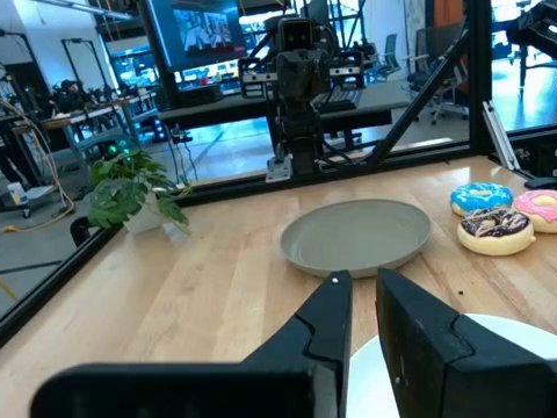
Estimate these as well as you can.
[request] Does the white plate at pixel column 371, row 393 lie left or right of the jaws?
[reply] Right.
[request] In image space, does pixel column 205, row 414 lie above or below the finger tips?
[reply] Below.
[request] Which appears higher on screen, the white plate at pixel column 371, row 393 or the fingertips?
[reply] The fingertips.
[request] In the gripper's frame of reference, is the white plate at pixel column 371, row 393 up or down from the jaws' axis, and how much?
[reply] 16.0 centimeters down.
